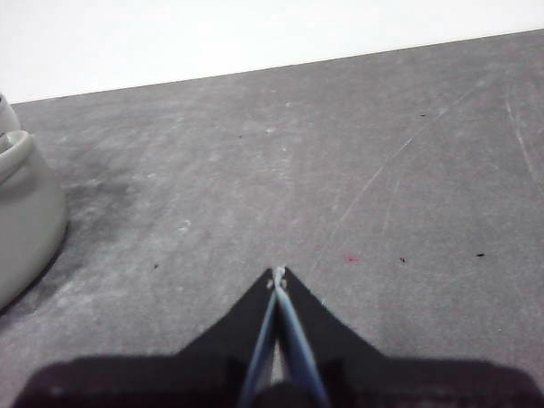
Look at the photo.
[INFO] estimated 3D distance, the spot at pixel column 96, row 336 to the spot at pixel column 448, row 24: 27.1 inches
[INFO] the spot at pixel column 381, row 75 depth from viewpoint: 24.2 inches
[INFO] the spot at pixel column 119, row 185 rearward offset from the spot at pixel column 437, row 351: 9.3 inches
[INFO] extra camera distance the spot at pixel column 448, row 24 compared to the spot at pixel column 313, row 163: 9.5 inches
